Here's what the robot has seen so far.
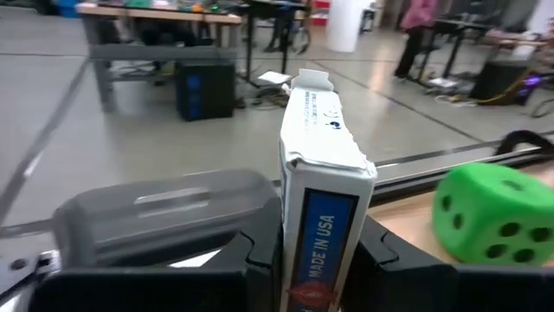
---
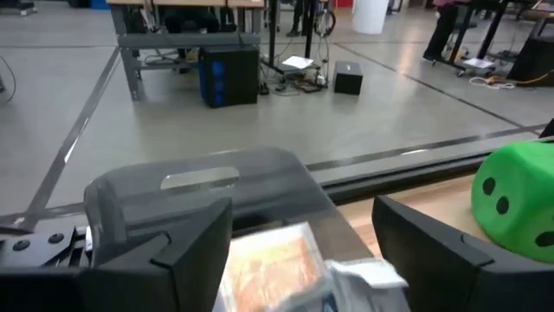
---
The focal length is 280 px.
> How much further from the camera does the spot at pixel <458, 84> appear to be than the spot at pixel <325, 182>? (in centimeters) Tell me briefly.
Something like 304.4 centimetres.
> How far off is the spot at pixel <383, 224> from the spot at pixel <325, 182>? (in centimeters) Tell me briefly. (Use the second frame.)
19.0 centimetres or so.
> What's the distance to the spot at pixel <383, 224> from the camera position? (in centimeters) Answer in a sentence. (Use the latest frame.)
It's 9.7 centimetres away.
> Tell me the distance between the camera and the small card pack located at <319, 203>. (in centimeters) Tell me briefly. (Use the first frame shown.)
6.4 centimetres from the camera.
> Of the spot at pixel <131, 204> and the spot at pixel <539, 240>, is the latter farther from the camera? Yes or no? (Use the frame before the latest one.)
yes
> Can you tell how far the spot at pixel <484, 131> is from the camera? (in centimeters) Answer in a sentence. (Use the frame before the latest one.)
That's 284.7 centimetres.
